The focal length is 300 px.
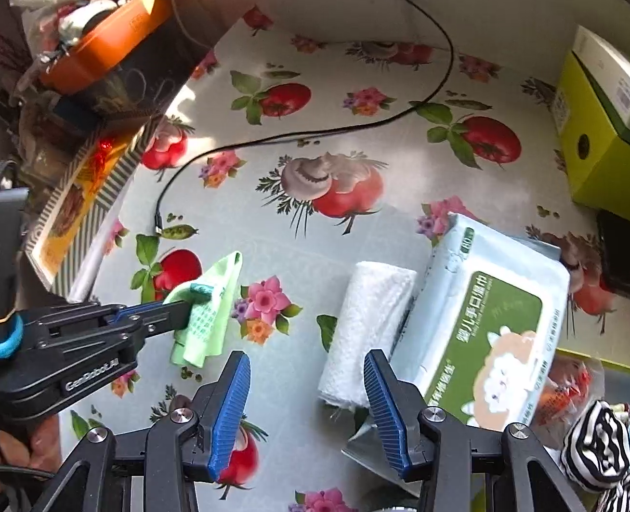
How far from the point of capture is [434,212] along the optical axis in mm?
232

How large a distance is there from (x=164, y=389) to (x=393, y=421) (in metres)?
0.240

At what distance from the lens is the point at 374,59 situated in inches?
13.20

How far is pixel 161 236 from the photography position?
0.301 m

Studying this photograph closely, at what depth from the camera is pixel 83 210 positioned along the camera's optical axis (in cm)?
39.0

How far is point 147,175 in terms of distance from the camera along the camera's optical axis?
1.051ft

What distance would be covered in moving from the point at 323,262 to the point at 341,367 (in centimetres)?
8.9

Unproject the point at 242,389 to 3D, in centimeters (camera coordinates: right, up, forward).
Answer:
(-2.8, -5.2, 10.6)

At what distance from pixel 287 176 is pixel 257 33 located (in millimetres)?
267

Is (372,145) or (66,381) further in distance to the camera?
(372,145)

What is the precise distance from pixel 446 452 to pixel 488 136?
29.9cm

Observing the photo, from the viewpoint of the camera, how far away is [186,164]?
32.9 cm

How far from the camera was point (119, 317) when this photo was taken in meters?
0.155

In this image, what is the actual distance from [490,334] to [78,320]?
248 mm

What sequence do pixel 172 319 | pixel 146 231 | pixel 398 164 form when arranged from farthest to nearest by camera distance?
pixel 146 231 > pixel 398 164 > pixel 172 319

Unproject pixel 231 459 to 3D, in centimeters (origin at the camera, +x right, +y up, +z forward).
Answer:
(-6.7, -16.5, 19.3)

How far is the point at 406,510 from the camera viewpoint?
112 millimetres

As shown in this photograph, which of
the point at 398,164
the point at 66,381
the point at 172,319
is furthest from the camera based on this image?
the point at 398,164

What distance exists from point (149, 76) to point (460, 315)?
571 millimetres

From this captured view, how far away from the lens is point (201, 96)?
0.331m

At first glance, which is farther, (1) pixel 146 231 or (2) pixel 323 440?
(1) pixel 146 231

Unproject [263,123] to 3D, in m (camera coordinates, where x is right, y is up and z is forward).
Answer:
(-0.060, 0.160, 0.328)

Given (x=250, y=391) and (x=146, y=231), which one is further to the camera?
(x=146, y=231)
